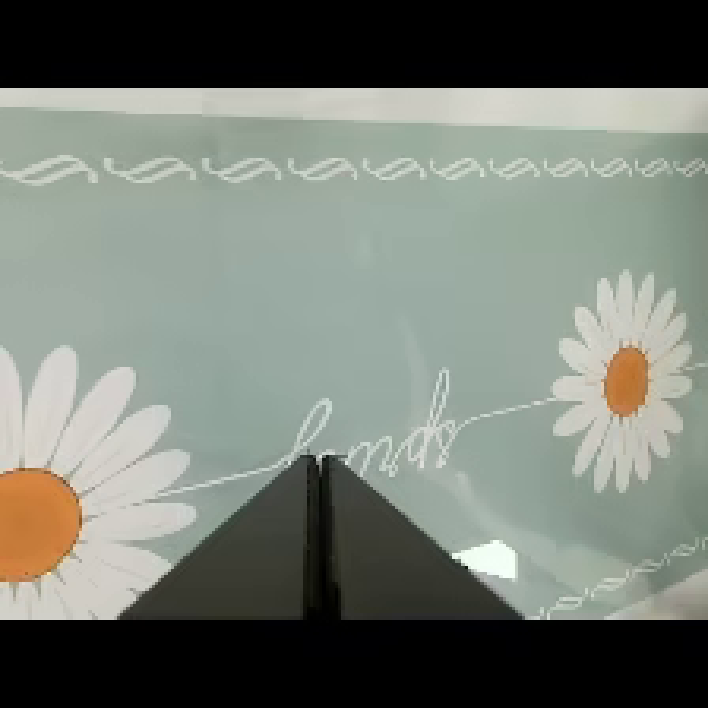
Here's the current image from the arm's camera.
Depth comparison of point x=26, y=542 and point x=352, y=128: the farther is point x=352, y=128.
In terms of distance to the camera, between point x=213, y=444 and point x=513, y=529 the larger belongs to point x=513, y=529.
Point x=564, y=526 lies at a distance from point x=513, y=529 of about 38 mm.
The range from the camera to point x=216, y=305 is 276 mm.
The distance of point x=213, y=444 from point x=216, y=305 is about 51 mm.
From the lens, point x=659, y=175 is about 407 mm away.
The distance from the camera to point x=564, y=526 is 394 mm.
